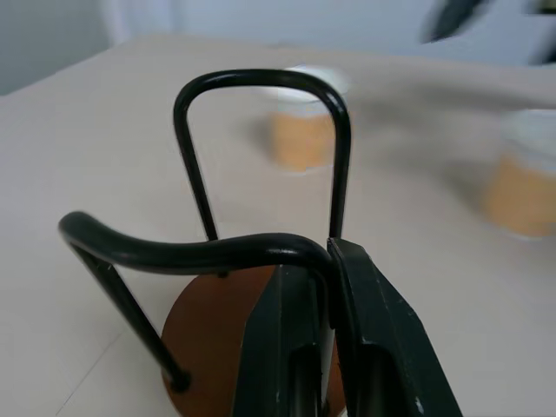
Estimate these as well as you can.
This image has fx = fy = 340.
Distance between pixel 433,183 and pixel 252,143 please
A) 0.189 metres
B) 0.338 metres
A
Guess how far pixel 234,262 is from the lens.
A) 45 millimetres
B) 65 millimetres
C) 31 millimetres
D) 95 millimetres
B
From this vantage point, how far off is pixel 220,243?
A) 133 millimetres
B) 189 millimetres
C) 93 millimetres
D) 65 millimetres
D
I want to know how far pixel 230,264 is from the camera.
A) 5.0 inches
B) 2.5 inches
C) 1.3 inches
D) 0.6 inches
B
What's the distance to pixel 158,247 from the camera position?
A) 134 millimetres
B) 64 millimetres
B
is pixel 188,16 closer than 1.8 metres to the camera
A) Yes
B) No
A
